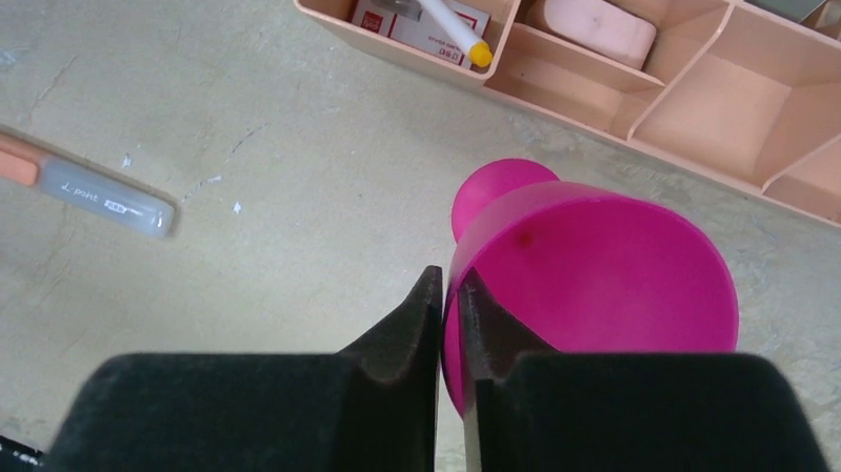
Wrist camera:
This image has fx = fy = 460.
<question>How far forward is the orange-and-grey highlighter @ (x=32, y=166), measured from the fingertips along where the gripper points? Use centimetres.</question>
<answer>In the gripper's forward direction, the gap from the tips to the orange-and-grey highlighter @ (x=32, y=166) measures 10.9 centimetres.</answer>
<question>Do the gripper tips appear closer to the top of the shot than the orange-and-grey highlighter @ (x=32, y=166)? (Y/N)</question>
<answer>N.</answer>
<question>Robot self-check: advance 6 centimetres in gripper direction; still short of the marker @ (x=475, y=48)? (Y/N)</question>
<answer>Y</answer>
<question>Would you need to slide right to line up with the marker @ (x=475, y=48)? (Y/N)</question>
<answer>Y</answer>
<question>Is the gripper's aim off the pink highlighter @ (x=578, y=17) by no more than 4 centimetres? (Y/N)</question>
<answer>N</answer>
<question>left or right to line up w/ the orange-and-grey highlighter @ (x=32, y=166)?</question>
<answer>In the photo, the orange-and-grey highlighter @ (x=32, y=166) is found to the left of the gripper.</answer>
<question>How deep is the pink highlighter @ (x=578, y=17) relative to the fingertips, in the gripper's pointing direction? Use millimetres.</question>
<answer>The remaining forward travel before the fingers are even with the pink highlighter @ (x=578, y=17) is 127 millimetres.</answer>
